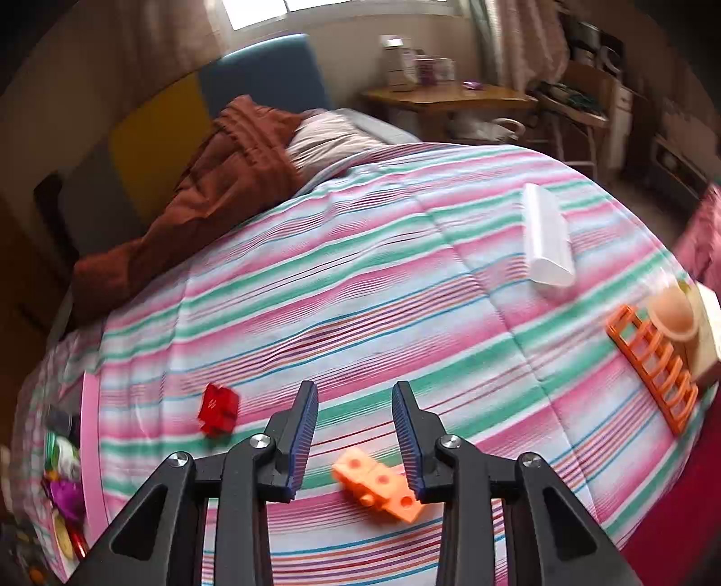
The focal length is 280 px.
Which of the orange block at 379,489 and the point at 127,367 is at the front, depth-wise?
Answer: The orange block at 379,489.
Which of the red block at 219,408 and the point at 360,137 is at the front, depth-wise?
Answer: The red block at 219,408.
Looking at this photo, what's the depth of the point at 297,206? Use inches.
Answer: Its depth is about 14.8 in.
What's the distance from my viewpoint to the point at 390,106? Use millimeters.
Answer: That's 703 mm.
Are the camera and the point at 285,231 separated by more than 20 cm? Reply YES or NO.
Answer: YES
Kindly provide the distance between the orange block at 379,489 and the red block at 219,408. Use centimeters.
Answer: Close to 14.4 cm.
